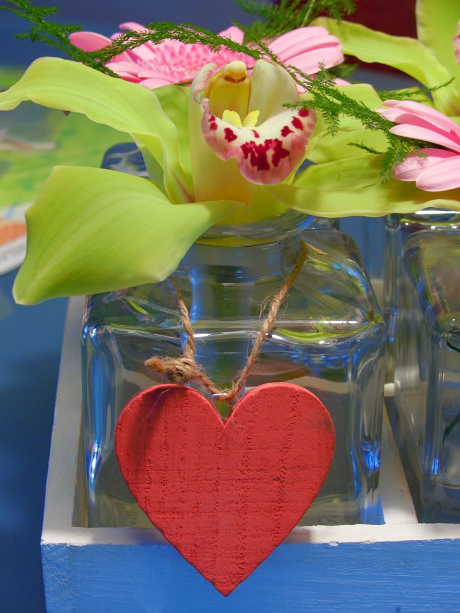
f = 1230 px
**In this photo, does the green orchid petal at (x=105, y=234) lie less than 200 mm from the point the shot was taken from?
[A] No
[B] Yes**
[A] No

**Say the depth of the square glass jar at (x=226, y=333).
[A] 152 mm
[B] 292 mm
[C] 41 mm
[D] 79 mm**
[B] 292 mm

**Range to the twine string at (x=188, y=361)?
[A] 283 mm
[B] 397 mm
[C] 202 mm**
[A] 283 mm

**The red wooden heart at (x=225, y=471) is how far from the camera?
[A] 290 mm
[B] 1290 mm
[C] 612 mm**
[A] 290 mm

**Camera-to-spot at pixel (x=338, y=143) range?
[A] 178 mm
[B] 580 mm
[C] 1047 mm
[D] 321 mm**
[D] 321 mm

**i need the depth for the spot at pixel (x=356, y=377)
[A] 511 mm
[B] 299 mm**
[B] 299 mm

